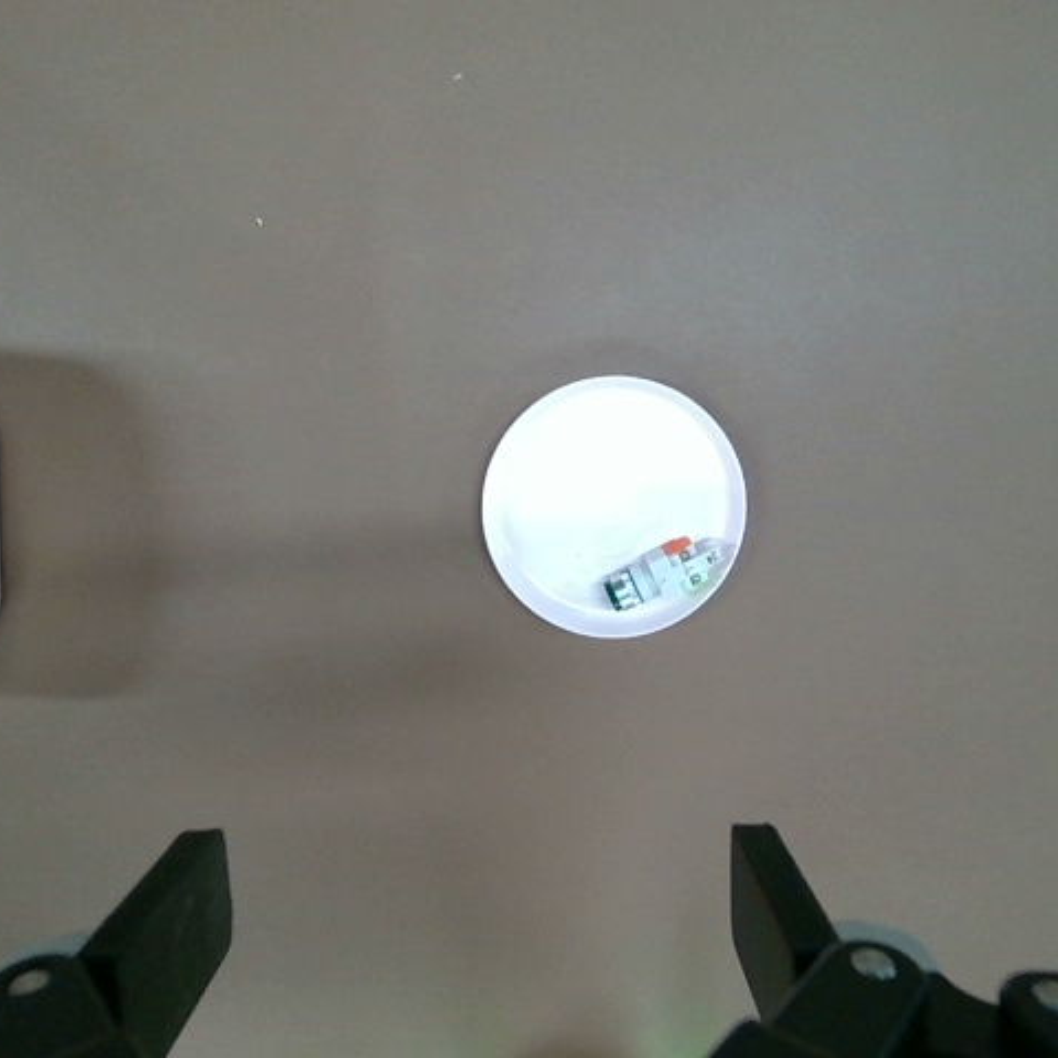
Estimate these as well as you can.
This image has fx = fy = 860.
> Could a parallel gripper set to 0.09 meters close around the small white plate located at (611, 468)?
Nope
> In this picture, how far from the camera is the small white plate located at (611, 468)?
It's about 0.614 meters away.
